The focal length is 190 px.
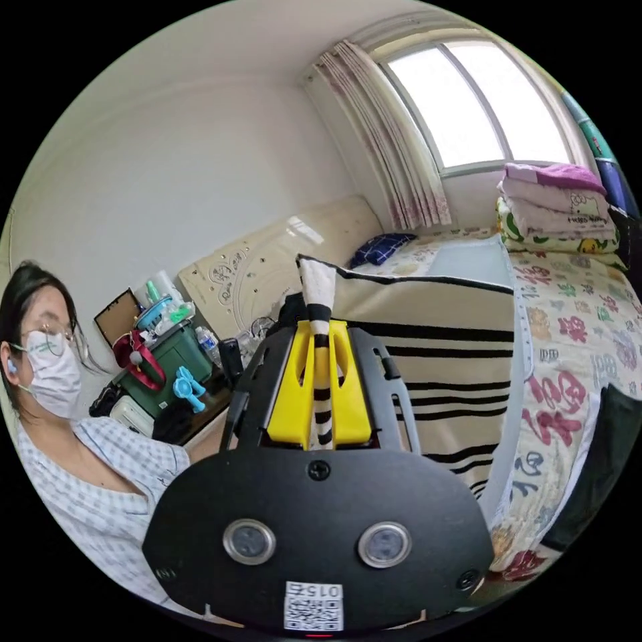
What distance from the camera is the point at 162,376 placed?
68.0cm

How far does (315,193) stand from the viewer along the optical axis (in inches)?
58.50

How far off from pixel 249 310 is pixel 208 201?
83.9 cm

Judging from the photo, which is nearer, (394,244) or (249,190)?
(249,190)

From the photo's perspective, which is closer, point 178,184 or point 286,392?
point 286,392

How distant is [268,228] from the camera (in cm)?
126.5

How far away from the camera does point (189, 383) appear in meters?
0.679

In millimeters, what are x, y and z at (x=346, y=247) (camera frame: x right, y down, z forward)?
(214, -713, 1620)

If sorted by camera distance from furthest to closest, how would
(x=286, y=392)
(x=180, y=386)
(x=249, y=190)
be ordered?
(x=249, y=190) → (x=180, y=386) → (x=286, y=392)

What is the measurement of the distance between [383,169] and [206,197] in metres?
1.546

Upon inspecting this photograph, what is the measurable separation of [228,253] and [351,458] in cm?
134.9

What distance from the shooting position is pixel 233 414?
65 millimetres

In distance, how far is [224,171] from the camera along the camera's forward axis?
1.009m

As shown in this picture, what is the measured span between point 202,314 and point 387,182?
6.352 feet

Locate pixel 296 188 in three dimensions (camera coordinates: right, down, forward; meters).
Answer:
(-0.222, -1.182, 1.371)

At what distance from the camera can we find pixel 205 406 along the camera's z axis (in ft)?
2.356

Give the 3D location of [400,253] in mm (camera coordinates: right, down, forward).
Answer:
(644, -596, 1408)

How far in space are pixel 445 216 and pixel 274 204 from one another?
143.6cm

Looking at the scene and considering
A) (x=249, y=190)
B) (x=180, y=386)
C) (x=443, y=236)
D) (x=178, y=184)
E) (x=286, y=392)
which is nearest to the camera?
(x=286, y=392)

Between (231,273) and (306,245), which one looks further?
(306,245)

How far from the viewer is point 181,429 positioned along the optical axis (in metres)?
0.614

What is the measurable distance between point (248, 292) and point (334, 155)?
5.796ft

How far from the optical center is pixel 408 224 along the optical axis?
1.578 metres
